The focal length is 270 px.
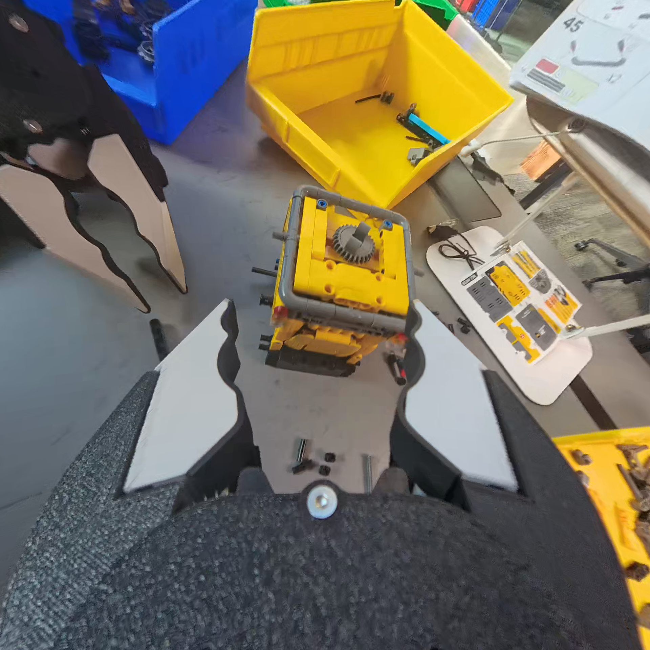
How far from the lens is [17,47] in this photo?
13.4cm

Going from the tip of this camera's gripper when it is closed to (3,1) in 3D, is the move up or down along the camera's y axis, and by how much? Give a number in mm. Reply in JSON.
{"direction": "up", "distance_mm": 138}

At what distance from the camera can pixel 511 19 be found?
3.645 m

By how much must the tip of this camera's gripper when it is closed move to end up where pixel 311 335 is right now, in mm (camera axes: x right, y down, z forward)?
(-9, 21, 27)

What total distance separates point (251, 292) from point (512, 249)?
37.7cm

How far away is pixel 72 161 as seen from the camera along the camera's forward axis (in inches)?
6.90

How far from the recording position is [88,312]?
20.8 cm

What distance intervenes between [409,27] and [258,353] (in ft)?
1.705

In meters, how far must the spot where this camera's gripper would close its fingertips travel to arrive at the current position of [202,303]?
0.137

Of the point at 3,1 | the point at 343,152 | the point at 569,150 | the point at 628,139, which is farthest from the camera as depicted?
the point at 343,152

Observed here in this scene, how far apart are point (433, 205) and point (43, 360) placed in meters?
0.454

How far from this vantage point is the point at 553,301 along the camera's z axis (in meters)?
0.377

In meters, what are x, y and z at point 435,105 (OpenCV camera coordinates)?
(0.175, -0.348, 0.433)

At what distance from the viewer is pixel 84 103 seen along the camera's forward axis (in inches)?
5.92

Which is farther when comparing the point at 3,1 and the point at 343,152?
the point at 343,152

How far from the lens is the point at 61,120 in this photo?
148 mm

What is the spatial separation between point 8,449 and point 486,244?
20.12 inches

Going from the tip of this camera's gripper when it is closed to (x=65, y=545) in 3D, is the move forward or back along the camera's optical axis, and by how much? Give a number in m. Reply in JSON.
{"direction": "back", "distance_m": 0.104}

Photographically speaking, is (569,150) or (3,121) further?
(569,150)

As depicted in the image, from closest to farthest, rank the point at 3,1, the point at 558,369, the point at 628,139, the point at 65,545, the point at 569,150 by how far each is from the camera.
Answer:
the point at 65,545
the point at 3,1
the point at 628,139
the point at 569,150
the point at 558,369

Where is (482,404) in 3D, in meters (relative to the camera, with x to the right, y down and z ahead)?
(0.044, 0.022, 0.076)

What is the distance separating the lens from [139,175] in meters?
0.174

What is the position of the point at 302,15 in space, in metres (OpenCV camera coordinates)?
(-0.024, -0.324, 0.285)

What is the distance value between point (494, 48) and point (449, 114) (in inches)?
175.46

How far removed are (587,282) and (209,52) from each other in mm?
2153

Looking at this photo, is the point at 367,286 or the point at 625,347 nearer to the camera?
the point at 367,286

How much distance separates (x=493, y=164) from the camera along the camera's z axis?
198.0 cm
